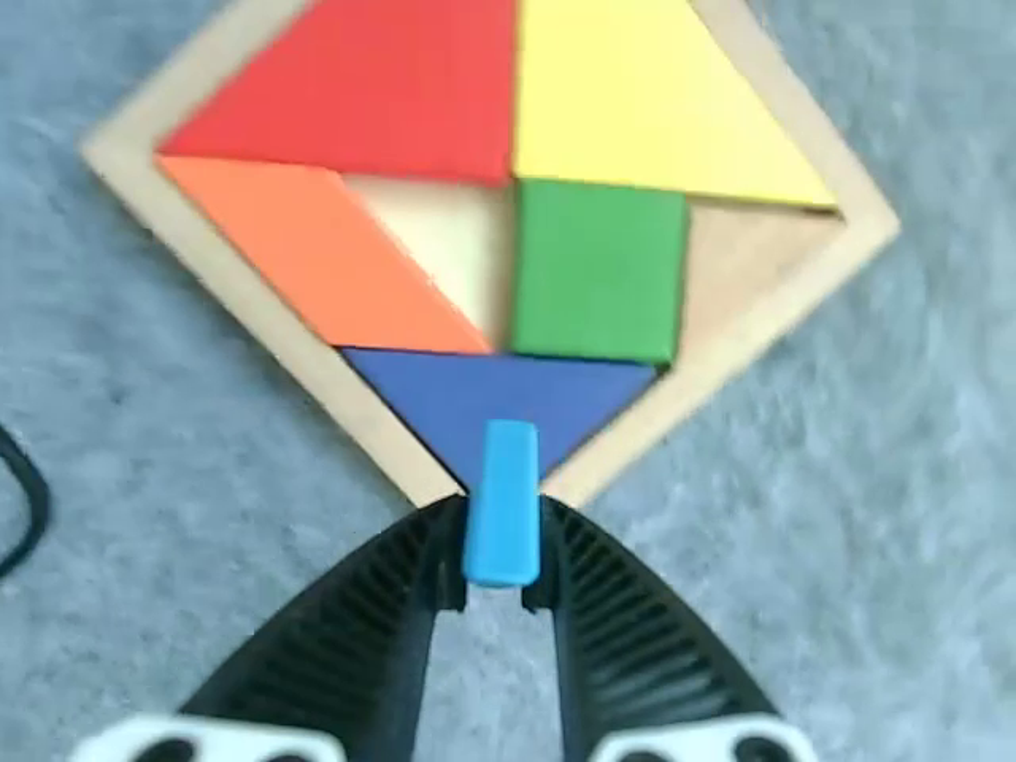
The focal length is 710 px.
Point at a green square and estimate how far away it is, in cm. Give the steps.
Position in the image: (599, 269)
Opposite edges: (589, 357), (605, 185)
Span in the image = √((605 - 589)² + (357 - 185)²) = 173 px
True span ≈ 3.6 cm
Distance = focal length × true span / span in the image = 710 × 3.6 / 173 = 14.8 cm
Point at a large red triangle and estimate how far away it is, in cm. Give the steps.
Position in the image: (365, 88)
Opposite edges: (227, 82), (514, 93)
Span in the image = √((514 - 227)² + (93 - 82)²) = 287 px
True span ≈ 5.5 cm
Distance = focal length × true span / span in the image = 710 × 5.5 / 287 = 13.6 cm
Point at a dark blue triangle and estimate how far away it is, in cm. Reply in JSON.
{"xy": [492, 389], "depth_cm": 15.3}
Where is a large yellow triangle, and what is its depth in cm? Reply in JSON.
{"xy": [650, 105], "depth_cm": 14.4}
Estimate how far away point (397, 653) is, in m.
0.089
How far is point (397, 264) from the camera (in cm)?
14.7
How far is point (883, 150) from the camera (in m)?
0.159
